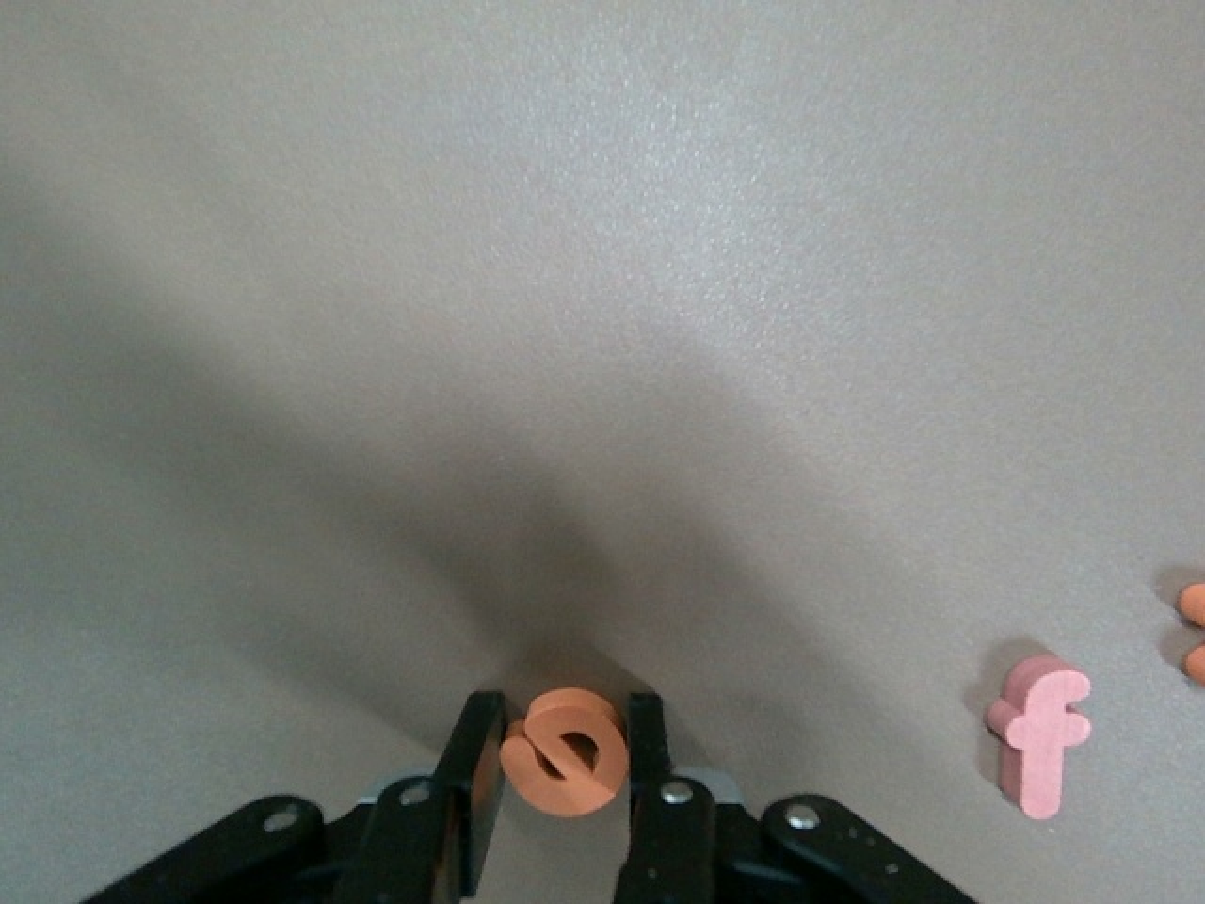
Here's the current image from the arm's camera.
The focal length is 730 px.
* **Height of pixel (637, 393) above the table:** 0.0 centimetres
